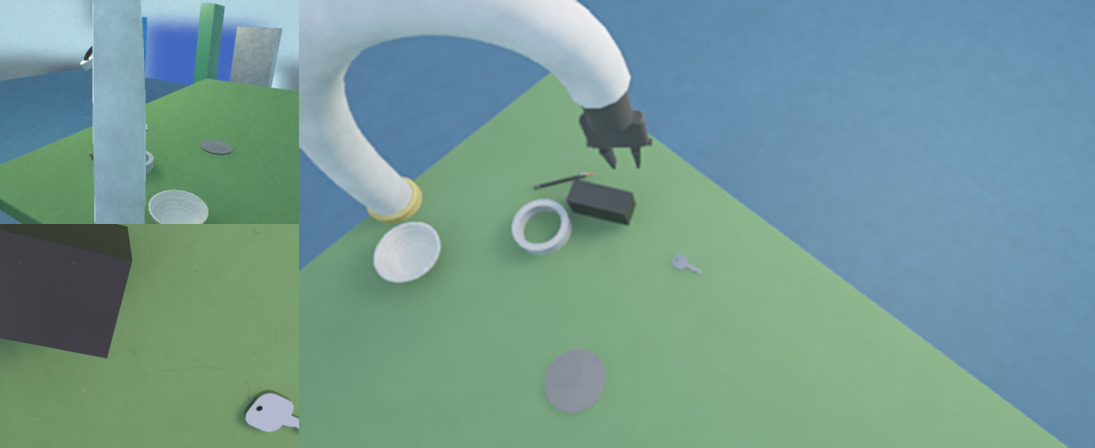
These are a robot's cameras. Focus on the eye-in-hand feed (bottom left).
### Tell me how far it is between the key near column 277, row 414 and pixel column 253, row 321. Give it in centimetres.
6.5

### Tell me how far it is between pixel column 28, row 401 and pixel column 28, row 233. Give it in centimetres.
12.2

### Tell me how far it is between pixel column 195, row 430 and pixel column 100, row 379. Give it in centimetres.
6.9

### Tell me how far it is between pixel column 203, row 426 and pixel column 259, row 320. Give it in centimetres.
7.7

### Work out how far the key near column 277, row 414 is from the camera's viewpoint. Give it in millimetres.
282

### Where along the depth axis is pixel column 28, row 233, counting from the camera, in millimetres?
175

